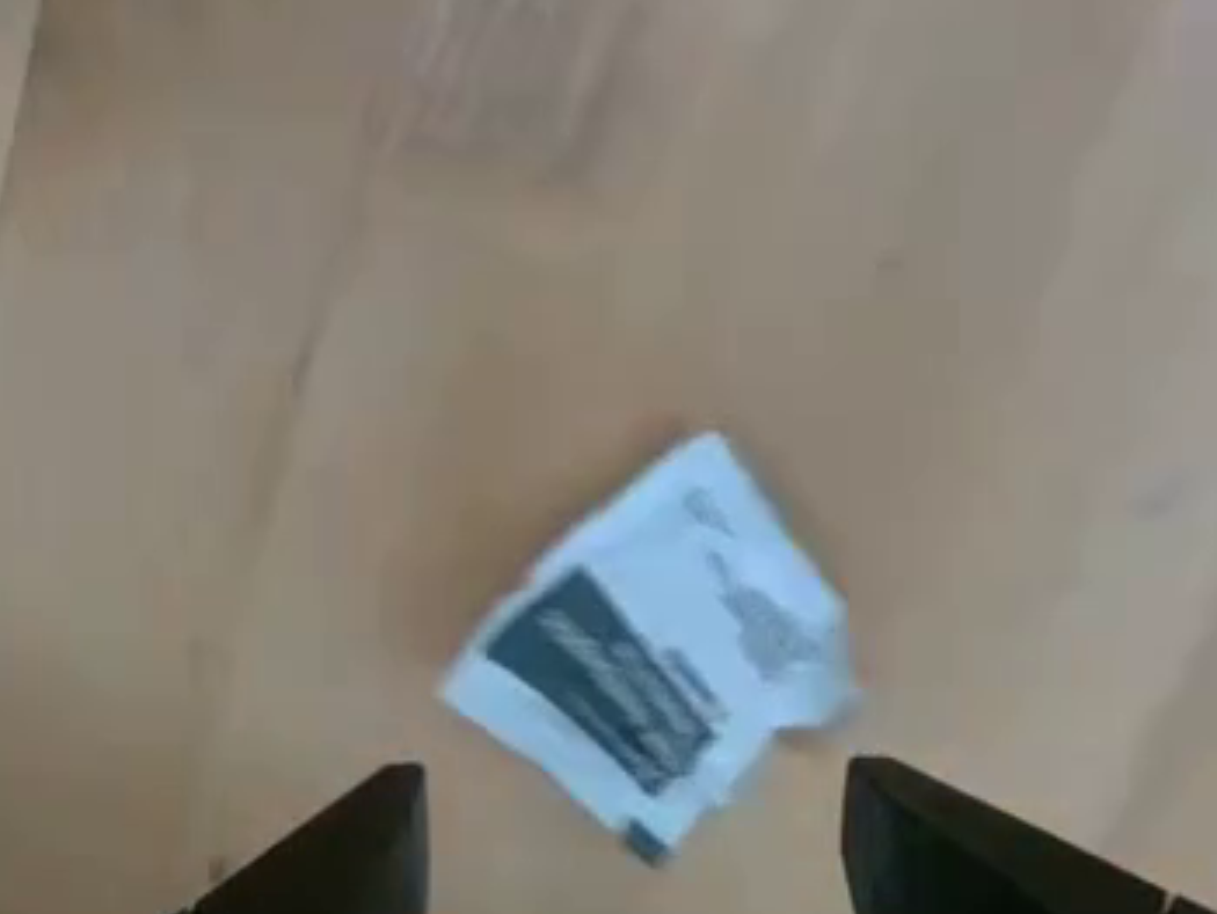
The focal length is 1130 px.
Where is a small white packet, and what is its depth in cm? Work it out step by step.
Pixel: (658, 655)
Endpoints: (536, 760), (794, 550)
Size in the image = √((794 − 536)² + (760 − 550)²) = 333 px
Actual size ≈ 4.9 cm
Distance = focal length × actual size ÷ size in the image = 1130 × 4.9 ÷ 333 = 16.6 cm
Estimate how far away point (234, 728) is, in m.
0.183
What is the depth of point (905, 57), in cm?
14.7
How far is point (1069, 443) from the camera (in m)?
0.162
